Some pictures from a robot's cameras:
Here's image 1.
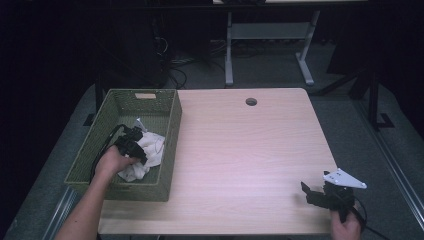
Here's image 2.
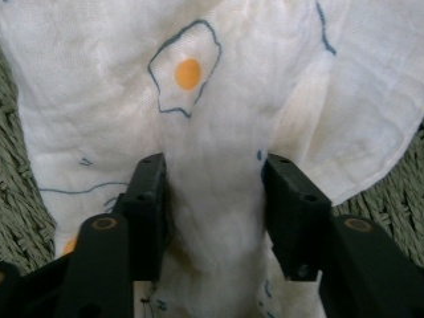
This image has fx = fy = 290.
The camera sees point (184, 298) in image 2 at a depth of 9.2 centimeters.
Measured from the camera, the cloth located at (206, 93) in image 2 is 8.7 centimeters away.
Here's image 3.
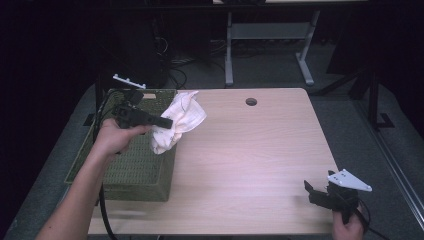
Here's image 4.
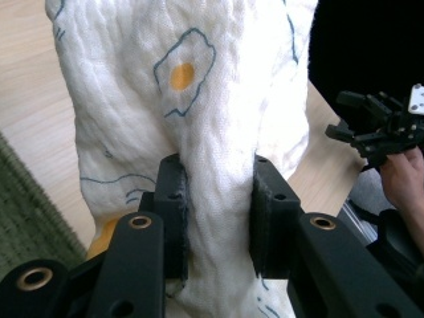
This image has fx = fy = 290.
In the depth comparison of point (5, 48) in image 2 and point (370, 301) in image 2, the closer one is point (370, 301) in image 2.
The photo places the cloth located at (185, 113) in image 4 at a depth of 9.1 centimeters.
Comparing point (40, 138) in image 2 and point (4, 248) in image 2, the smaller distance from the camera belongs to point (40, 138) in image 2.
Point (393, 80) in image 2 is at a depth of 9.7 centimeters.
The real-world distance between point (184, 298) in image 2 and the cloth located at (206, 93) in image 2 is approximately 6.5 centimeters.
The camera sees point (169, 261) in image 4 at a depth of 8.1 centimeters.
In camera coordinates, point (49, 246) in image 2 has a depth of 11.3 centimeters.
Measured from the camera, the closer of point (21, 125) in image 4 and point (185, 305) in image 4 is point (185, 305) in image 4.
